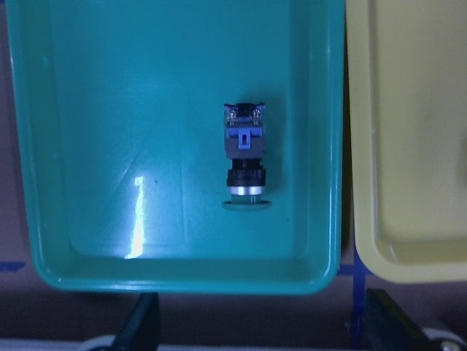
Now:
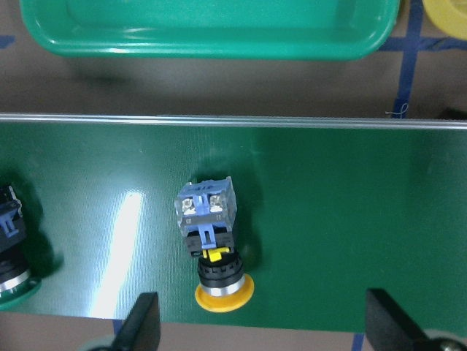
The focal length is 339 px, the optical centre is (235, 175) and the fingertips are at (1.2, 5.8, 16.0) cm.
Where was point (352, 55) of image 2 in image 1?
[304, 292]
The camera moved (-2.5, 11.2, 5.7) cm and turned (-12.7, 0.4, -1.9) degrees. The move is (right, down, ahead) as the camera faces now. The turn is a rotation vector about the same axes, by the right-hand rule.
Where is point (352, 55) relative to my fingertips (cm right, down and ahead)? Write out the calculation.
Same point in image 1: (304, 292)
Lens distortion: small
Without the rotation = (304, 292) rotated by (12.7, -0.4, 1.9) degrees = (296, 215)
Disparity in y = 215 - 55 = 160 px
Pixels from centre = 215 - 175 = 40 px
Depth = (focal length · move down - pixels from centre · move ahead) / disparity = (339 · 11.2 - 40 · 5.7) / 160 = (3796.8 - 228) / 160 = 3568.8 / 160 = 22.3 cm
Right of the camera = (x - centre x) · depth / focal length = (352 - 235) · 22.3 / 339 = 7.7 cm
Down from the camera = (y - centre y) · depth / focal length = (55 - 175) · 22.3 / 339 = -7.9 cm
From the fingertips = (right, down, depth) - fingertips = (7.7, -7.9, 22.3) - (1.2, 5.8, 16.0) = (6.5, -13.7, 6.3) cm
Is that point where the fingertips would close? no
